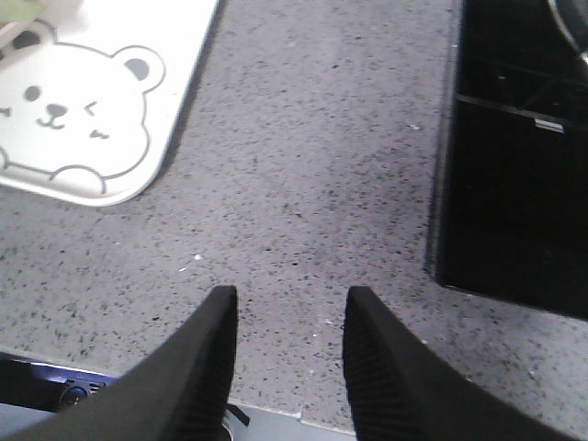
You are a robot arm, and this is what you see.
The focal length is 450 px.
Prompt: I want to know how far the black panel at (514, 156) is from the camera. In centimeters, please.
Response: ~26 centimeters.

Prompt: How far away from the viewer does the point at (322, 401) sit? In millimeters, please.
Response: ~218 millimeters.

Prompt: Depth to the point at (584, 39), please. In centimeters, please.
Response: ~29 centimeters.

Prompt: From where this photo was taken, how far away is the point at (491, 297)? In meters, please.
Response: ~0.23 meters.

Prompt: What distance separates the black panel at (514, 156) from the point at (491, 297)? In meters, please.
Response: ~0.09 meters.

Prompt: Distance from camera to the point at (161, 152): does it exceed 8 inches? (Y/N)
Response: Y.

